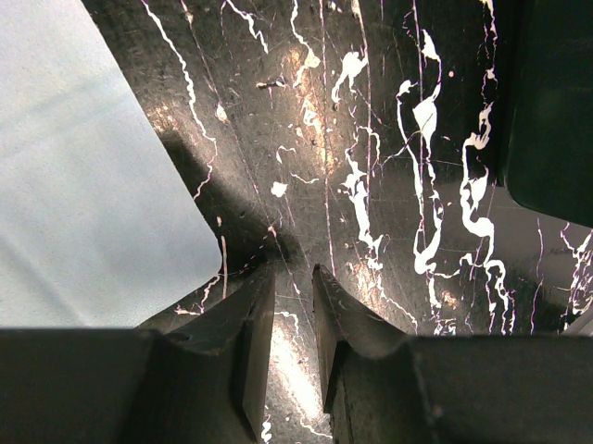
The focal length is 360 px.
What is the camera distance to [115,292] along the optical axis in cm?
12.5

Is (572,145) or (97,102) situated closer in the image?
(97,102)

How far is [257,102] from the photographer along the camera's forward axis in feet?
0.419

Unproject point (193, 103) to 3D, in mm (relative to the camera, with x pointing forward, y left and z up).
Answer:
(118, 34, 40)

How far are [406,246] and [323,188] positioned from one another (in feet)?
0.210

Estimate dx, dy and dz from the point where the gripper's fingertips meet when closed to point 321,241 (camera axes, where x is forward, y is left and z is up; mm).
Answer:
(12, -12, 12)

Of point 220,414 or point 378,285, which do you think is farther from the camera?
point 378,285

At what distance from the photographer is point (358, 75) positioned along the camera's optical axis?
144 mm

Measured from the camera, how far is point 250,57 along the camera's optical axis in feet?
0.400

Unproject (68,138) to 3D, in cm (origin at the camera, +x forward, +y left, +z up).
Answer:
(10.4, 6.7, 2.5)

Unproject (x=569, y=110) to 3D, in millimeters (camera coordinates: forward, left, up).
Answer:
(155, -118, 50)

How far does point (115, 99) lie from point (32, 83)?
0.066 feet

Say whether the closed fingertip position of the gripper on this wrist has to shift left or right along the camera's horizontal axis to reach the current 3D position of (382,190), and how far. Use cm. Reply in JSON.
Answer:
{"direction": "right", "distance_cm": 4.1}

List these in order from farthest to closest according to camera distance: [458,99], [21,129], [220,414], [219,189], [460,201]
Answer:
[460,201], [458,99], [219,189], [21,129], [220,414]

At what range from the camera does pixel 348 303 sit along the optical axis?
0.099 m

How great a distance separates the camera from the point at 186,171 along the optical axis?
124 mm

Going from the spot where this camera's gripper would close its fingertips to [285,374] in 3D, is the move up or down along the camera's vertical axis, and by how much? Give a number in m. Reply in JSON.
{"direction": "down", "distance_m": 0.054}

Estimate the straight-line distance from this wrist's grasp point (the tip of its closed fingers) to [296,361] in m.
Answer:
0.055

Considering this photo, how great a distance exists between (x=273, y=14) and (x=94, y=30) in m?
0.056

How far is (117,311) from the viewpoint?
5.00 inches

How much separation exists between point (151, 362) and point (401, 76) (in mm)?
153

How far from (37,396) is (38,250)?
0.325 ft

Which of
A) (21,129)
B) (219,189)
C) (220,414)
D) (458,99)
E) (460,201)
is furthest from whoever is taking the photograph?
(460,201)

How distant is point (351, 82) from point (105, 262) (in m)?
0.113

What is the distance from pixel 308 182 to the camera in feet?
0.487

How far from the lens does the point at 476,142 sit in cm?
19.0
